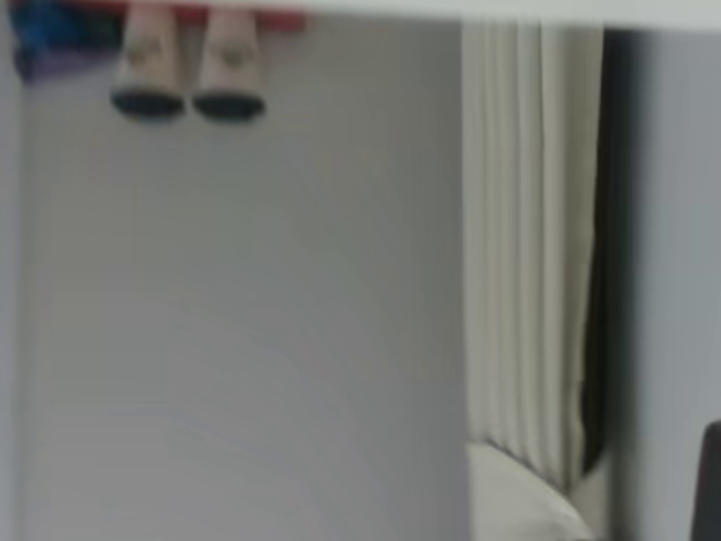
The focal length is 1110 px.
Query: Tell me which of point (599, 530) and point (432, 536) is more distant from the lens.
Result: Looks like point (432, 536).
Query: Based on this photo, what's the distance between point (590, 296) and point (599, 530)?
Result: Straight line: 0.9 feet.
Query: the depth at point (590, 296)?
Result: Point (590, 296) sits about 3.9 feet away.
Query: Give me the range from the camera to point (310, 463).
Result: Depth: 5.2 feet.
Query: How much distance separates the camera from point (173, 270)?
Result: Roughly 5.2 feet.
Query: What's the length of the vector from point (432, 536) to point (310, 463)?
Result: About 0.7 feet.
